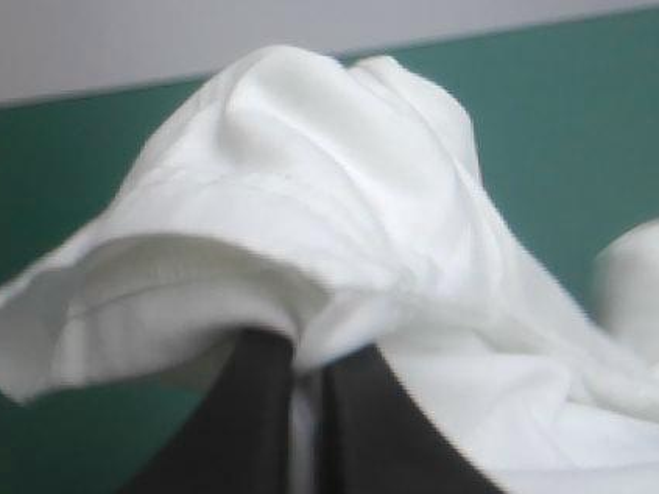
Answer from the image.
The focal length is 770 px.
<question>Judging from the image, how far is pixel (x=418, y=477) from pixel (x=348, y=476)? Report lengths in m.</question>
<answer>0.007 meters</answer>
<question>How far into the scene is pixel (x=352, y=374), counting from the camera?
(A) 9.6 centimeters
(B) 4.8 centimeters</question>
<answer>A</answer>
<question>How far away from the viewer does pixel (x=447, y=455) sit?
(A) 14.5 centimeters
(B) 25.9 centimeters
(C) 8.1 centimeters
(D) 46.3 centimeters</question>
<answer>C</answer>
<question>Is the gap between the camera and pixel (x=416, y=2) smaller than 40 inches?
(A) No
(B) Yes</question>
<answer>B</answer>
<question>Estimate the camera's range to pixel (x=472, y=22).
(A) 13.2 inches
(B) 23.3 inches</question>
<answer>B</answer>
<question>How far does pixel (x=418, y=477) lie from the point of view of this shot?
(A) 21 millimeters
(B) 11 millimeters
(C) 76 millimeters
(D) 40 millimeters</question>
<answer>C</answer>
